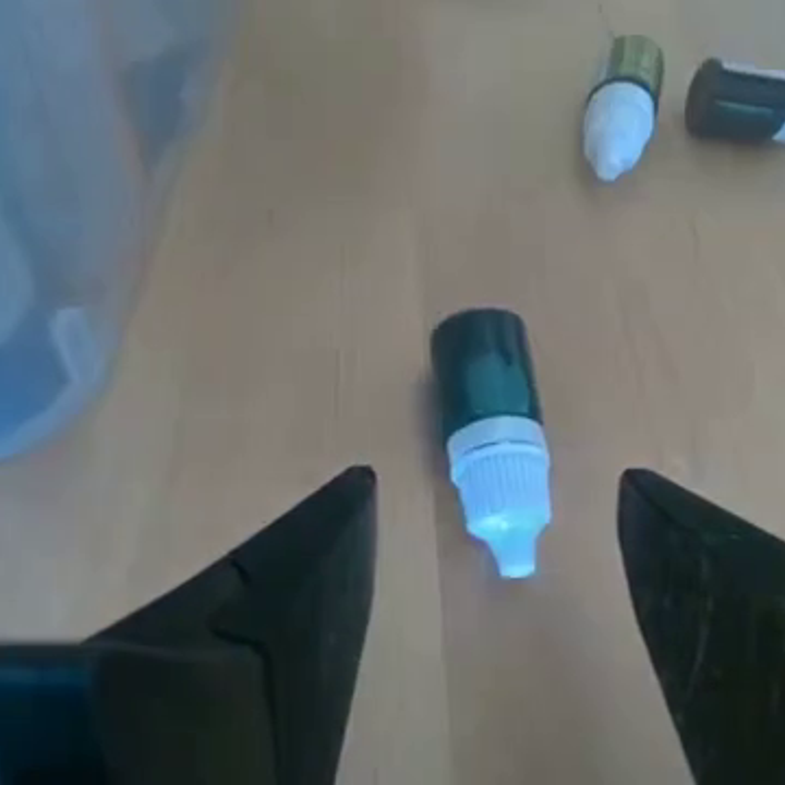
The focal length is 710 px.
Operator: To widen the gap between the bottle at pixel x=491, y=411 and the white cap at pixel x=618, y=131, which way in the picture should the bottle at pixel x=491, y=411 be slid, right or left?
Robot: Left
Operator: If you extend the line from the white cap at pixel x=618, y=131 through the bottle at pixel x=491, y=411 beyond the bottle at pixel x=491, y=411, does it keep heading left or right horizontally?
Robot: Left
